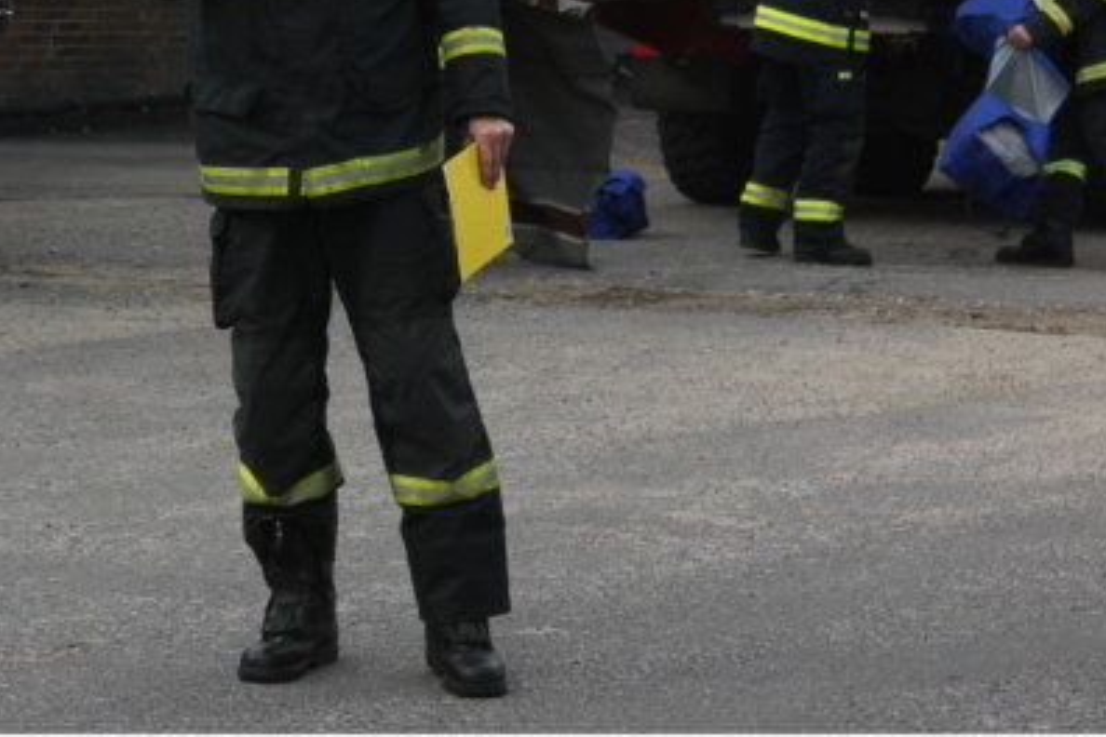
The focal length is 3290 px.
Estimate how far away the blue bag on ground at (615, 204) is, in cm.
1358.6
